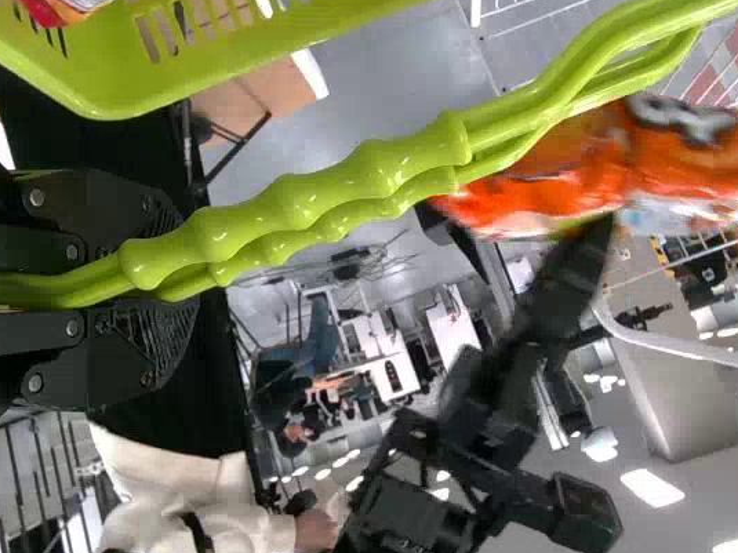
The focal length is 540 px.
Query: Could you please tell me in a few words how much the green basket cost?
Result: Sorry, the photo can't show that.
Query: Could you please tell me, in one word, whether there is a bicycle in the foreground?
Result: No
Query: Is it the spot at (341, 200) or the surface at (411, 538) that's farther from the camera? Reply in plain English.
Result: Looks like the surface at (411, 538).
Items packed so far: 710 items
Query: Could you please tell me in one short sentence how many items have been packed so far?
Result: So far, 710 items have been packed.
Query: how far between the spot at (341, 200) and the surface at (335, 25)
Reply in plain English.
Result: That's roughly 23 cm.
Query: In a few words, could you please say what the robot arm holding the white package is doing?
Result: Actually, the package is mostly orange.
